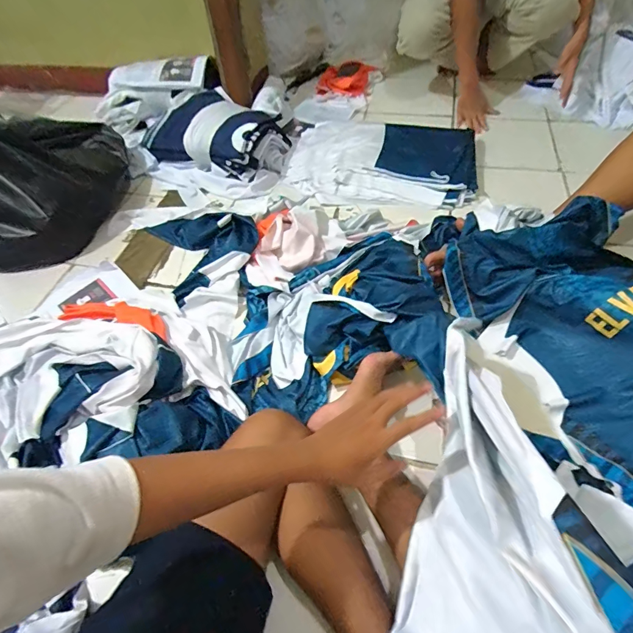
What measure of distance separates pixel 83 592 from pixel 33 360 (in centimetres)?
40.7

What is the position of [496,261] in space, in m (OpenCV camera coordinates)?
(0.367, -0.113, 0.811)

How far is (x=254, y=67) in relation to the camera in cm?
137.5

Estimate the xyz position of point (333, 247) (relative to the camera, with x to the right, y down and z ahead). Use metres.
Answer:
(0.041, -0.164, 0.941)

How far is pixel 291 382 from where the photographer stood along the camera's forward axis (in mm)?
733

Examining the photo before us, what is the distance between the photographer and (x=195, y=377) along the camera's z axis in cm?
69.6

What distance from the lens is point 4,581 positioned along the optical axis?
0.27 m

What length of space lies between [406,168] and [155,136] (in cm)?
81.1

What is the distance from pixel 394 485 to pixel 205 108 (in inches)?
45.96

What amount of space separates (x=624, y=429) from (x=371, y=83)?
1.49 meters

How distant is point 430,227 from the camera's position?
0.97 meters

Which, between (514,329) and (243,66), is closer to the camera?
(514,329)

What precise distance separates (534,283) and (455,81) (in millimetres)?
1085

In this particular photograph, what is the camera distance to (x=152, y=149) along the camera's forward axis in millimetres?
1293

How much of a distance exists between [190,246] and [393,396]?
771 mm

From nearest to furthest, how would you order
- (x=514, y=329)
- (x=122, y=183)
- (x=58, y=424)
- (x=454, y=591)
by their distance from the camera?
(x=454, y=591), (x=58, y=424), (x=514, y=329), (x=122, y=183)

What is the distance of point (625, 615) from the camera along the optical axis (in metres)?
0.24

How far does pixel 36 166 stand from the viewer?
1040 millimetres

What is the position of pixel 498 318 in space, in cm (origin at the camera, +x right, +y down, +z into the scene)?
(37.8, 0.3, 82.4)

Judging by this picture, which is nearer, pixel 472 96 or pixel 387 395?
pixel 387 395

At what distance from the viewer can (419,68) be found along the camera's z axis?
5.284 ft

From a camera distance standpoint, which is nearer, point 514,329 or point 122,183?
point 514,329

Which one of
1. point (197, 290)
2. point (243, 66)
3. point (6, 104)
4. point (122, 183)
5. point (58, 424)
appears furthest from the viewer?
point (6, 104)
